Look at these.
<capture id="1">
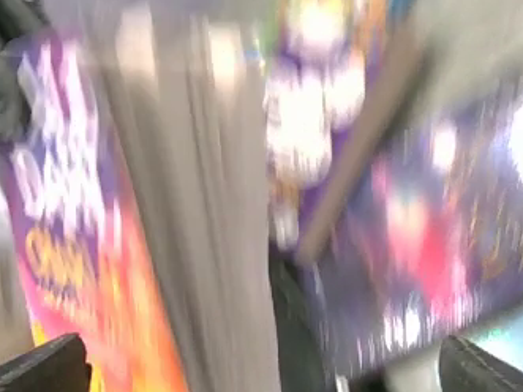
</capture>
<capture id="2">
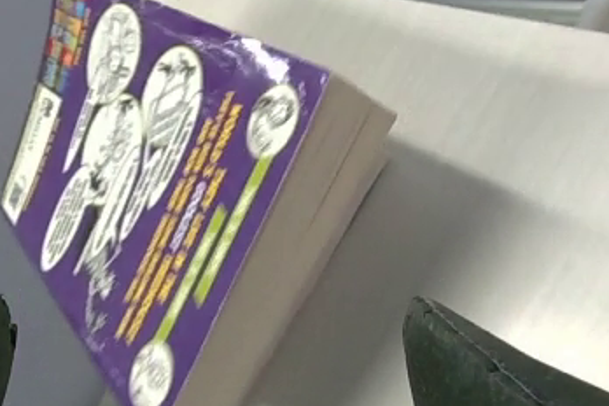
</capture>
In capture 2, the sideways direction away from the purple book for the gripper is right.
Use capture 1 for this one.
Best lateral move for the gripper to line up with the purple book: right.
